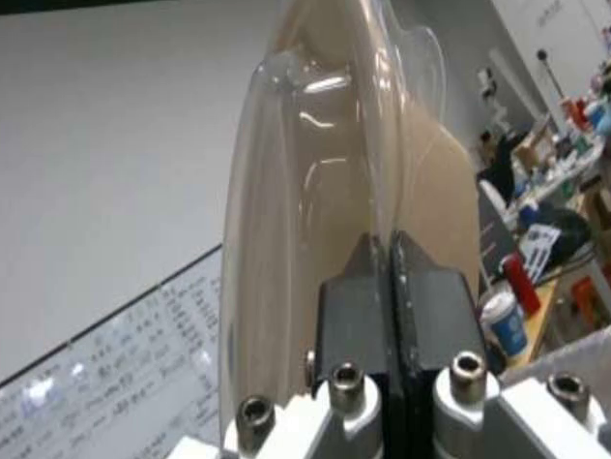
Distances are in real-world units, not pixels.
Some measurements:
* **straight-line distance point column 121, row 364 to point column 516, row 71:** 5.18 m
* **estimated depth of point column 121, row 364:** 2.41 m
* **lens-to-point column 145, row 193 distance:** 3.00 m
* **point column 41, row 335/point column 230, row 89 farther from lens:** point column 230, row 89
